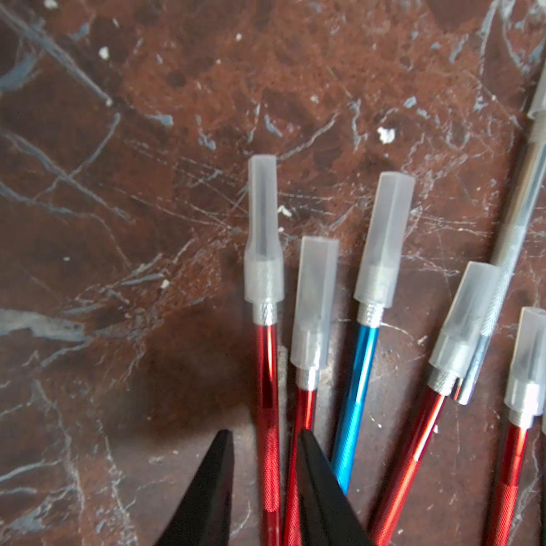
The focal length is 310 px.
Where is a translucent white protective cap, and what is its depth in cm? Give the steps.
Pixel: (382, 253)
Opposite edges: (367, 234), (402, 242)
Span in pixels = sqrt((402 - 367)^2 + (242 - 234)^2) = 36 px
Actual span: about 1.1 cm
Distance from the camera = focal length * actual span / span in pixels = 310 * 1.1 / 36 = 9.5 cm
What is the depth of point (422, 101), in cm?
10.3
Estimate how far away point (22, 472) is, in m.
0.099
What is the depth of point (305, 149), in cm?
9.8
